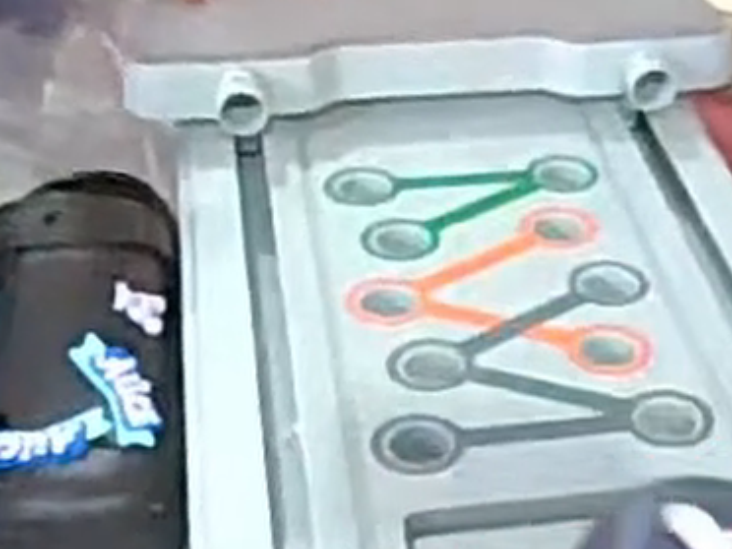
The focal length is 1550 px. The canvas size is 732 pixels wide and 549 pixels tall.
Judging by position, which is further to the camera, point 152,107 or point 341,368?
point 152,107

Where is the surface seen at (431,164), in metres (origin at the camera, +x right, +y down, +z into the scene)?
(0.037, -0.060, 0.864)

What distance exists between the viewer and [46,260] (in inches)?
28.80

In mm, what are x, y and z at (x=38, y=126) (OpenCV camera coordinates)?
(-193, -87, 971)

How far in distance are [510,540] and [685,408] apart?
0.109 metres

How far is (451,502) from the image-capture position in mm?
624

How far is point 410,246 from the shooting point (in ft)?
2.592

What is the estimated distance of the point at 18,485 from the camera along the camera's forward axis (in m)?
0.689

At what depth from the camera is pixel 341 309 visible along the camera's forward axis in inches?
29.11

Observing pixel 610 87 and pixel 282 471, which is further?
pixel 610 87

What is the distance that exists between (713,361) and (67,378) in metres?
0.291

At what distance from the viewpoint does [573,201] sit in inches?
32.19

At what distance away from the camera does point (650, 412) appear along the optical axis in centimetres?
66.9

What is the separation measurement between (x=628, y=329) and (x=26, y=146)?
385 millimetres

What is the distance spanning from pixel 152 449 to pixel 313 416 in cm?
7.1

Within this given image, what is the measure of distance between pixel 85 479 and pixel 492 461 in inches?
6.97

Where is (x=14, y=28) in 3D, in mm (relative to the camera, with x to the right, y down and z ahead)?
(-224, -158, 1058)

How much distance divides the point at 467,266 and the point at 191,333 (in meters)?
0.138

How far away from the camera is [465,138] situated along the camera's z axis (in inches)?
34.60

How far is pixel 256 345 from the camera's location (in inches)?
28.47
